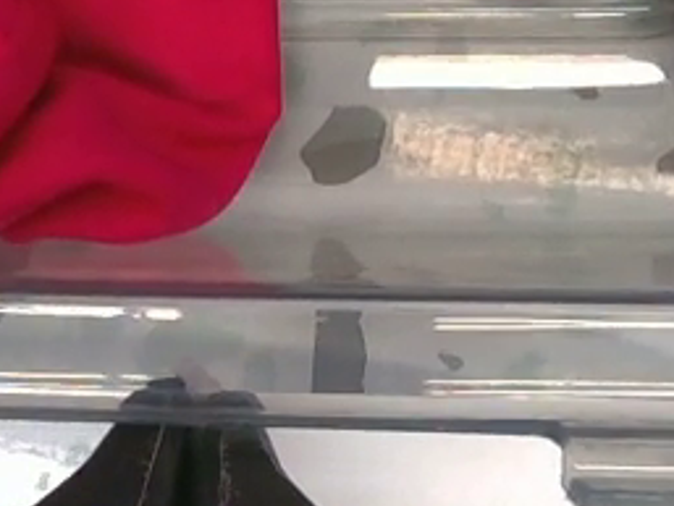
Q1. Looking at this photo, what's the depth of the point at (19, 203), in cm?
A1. 15.0 cm

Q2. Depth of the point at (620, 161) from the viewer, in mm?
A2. 209 mm

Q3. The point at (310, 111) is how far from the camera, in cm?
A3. 20.6 cm

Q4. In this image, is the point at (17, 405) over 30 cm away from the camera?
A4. No

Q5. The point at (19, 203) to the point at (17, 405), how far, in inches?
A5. 1.2 in

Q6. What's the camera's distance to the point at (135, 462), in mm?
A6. 107 mm

